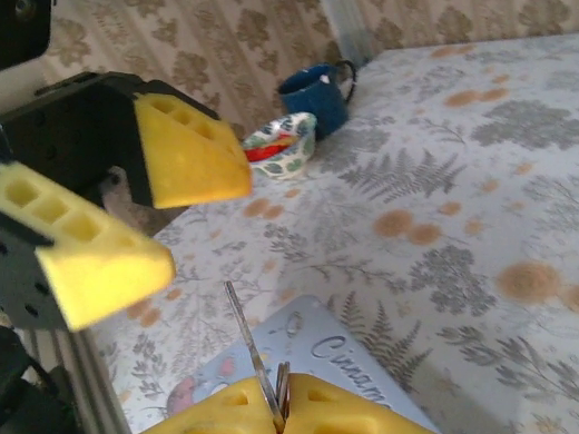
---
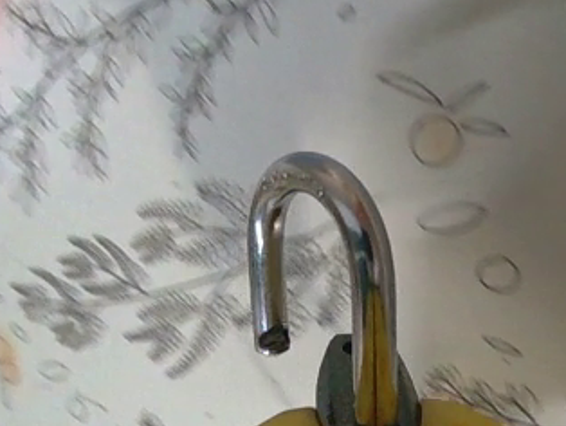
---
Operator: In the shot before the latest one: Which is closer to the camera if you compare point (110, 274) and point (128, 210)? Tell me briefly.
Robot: Point (110, 274) is closer.
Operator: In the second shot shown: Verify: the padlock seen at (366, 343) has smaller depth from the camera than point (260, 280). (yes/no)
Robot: yes
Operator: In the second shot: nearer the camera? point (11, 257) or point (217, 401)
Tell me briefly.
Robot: Going with point (217, 401).
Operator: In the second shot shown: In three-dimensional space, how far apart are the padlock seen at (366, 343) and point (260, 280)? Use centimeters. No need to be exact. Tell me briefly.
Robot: About 4 cm.
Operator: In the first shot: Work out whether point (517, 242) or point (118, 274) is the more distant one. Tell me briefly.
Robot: Point (517, 242).
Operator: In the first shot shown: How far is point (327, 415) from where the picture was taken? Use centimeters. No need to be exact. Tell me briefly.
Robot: That's 7 cm.
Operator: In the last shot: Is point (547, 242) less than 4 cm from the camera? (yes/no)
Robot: no
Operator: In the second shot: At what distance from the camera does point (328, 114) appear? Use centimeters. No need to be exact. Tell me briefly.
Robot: 12 cm.
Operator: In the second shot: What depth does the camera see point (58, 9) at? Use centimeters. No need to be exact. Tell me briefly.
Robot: It's roughly 16 cm from the lens.
